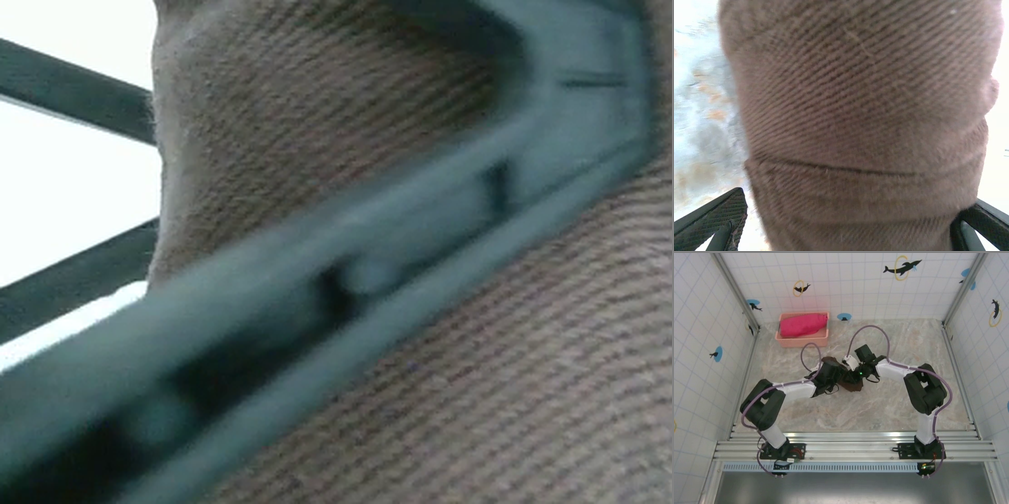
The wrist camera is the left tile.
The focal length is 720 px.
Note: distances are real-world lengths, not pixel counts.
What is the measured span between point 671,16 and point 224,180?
0.139ft

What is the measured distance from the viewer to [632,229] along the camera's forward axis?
0.060m

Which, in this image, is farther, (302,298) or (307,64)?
(307,64)

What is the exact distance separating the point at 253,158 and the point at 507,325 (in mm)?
27

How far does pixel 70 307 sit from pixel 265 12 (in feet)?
0.297

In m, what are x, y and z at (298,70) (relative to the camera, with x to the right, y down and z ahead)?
(-0.003, -0.017, 0.064)

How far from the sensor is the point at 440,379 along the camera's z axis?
0.056m

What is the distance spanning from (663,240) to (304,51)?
3.6cm

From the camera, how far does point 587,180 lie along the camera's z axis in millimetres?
55

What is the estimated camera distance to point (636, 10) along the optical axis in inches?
2.30

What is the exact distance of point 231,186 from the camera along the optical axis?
0.067 m

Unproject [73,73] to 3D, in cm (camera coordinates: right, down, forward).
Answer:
(-4.9, -3.4, 13.6)

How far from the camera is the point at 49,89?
0.135m

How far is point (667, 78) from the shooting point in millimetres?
59

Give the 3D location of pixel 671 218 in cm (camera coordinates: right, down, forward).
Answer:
(2.9, -0.3, 6.0)

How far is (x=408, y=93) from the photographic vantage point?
62mm

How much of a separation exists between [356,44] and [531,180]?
2.1 cm

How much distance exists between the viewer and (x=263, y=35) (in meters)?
0.066
